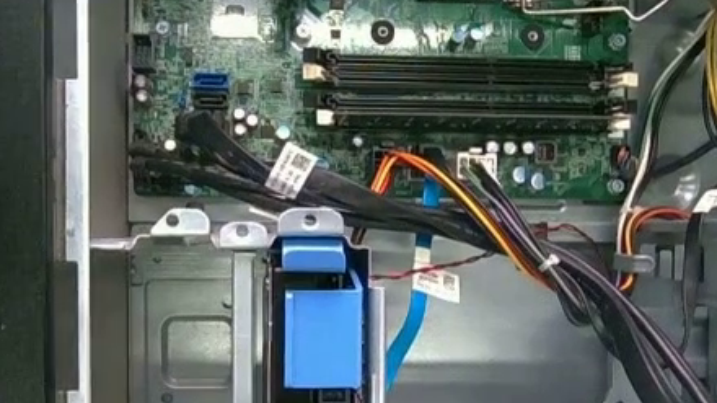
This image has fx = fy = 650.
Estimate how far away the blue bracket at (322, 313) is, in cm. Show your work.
Actual size ~ 4.0 cm
Edges: (321, 239), (325, 389)
Size in pixels = sqrt((325 - 321)**2 + (389 - 239)**2) = 150 px
Depth = focal length * actual size / size in pixels = 650 * 4.0 / 150 = 17.3 cm
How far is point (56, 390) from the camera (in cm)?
15.7
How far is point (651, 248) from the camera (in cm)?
30.0
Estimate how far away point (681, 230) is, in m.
0.274
